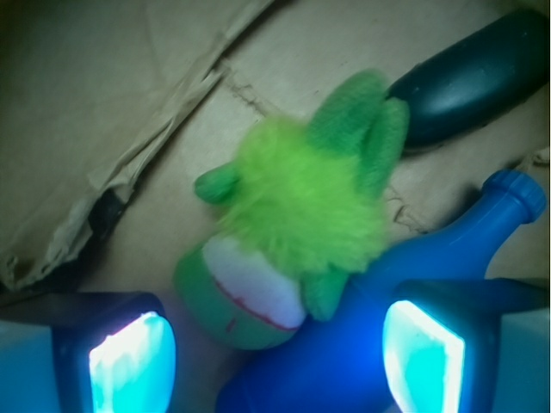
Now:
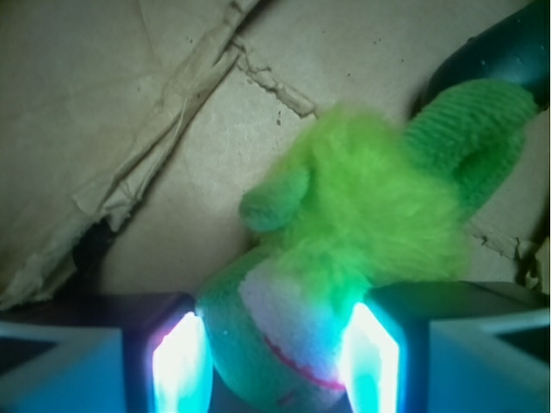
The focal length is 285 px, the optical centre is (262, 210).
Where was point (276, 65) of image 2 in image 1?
[256, 83]
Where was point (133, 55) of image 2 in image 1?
[145, 72]
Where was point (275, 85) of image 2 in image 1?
[254, 99]
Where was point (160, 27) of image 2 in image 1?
[166, 50]
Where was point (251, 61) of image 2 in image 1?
[236, 79]
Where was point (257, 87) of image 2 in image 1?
[240, 100]
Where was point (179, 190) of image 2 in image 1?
[175, 179]
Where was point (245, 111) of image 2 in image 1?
[229, 119]
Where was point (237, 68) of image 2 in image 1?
[224, 85]
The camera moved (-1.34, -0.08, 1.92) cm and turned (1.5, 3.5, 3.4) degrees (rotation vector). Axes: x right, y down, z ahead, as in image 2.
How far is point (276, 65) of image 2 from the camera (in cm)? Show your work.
In image 1: (256, 83)
Lens distortion: small
Without the rotation = (256, 83) rotated by (-1.5, -3.5, -3.4) degrees = (231, 92)
Disparity in x = 231 - 276 = -45 px
Pixels from centre = 231 - 262 = -31 px
Depth = (focal length * move right - pixels from centre * move ahead) / disparity = (285 * (-1.34) - (-31) * 1.92) / (-45) = (-381.9 - (-59.52)) / (-45) = -322.38 / (-45) = 7.2 cm
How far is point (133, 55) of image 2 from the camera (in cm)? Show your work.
In image 1: (145, 72)
Lens distortion: too large to triangulate
Depth by eye ≈ 6.8 cm
